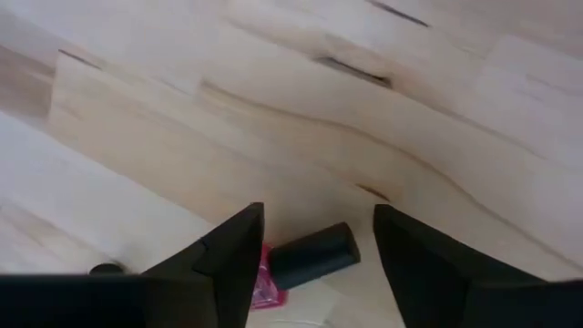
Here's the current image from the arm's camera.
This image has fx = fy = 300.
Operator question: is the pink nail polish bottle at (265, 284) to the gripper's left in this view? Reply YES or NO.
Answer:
YES
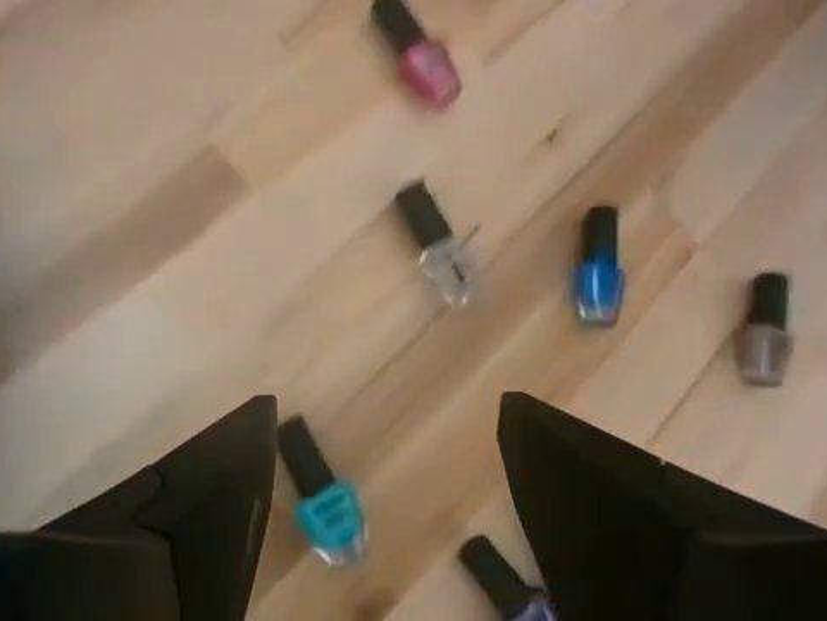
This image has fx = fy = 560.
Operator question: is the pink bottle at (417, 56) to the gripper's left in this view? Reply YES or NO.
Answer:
NO
